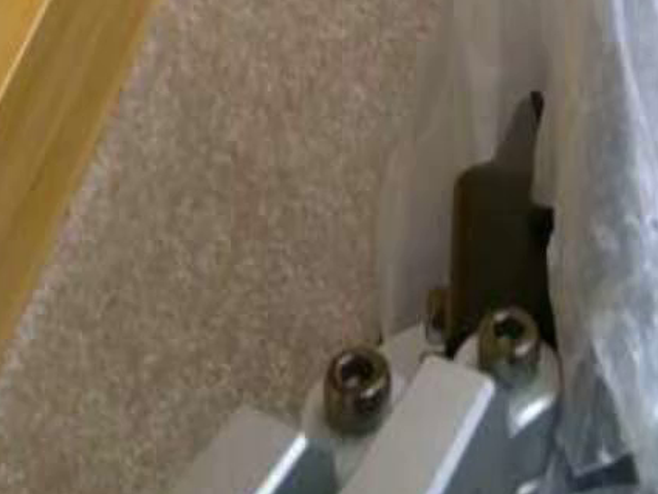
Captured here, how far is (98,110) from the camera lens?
1.198 ft

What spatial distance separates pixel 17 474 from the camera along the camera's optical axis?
39.3 cm

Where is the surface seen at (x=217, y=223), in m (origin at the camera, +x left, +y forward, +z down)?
(0.054, 0.408, -0.010)

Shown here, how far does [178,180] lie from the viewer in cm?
40.2

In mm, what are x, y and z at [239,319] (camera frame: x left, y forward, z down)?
(42, 399, 26)

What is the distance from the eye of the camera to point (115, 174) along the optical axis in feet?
1.277

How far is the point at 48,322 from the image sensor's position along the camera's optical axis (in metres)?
0.381

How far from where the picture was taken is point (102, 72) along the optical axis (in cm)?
35.8

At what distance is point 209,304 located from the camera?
399 millimetres

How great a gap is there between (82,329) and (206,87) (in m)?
0.107

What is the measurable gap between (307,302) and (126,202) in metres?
0.094

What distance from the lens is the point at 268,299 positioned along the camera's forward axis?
15.82 inches

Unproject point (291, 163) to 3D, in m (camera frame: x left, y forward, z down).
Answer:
(0.018, 0.420, -0.034)

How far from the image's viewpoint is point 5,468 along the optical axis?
39.3 centimetres

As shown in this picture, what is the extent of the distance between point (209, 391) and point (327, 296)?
66 mm
